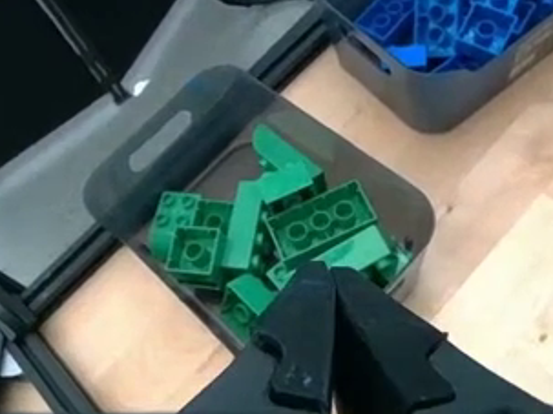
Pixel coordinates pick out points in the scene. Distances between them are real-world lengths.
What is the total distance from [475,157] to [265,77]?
17.8 cm

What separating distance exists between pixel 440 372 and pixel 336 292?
2.8cm

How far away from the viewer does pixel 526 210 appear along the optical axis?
399 mm

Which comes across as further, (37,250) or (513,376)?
(37,250)

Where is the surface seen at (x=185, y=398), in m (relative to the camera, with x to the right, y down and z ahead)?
(-0.061, 0.127, 0.392)

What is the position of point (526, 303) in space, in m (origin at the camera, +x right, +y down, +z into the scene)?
(0.157, 0.061, 0.373)

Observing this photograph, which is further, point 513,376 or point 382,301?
point 513,376

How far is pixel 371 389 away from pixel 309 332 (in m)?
0.010

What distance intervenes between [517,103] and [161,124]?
0.260 meters

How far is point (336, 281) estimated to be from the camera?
98mm

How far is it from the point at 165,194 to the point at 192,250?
0.222ft

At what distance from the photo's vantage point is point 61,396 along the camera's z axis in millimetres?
393

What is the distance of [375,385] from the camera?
0.073 meters

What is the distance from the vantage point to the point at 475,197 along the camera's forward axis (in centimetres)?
41.1

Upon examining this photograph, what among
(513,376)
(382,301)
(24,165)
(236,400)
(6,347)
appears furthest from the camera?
(24,165)

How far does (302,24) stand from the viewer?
0.495 metres

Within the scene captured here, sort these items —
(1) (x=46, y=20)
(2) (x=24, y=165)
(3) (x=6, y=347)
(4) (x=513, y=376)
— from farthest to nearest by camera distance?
(2) (x=24, y=165) > (1) (x=46, y=20) > (3) (x=6, y=347) > (4) (x=513, y=376)

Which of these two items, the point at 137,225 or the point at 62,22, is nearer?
the point at 137,225

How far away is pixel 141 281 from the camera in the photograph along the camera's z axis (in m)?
0.434

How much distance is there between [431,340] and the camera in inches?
2.97

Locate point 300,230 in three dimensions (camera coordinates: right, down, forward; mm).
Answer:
(14, 15, 367)

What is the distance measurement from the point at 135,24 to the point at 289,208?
142.1 centimetres

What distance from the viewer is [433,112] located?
0.413 metres
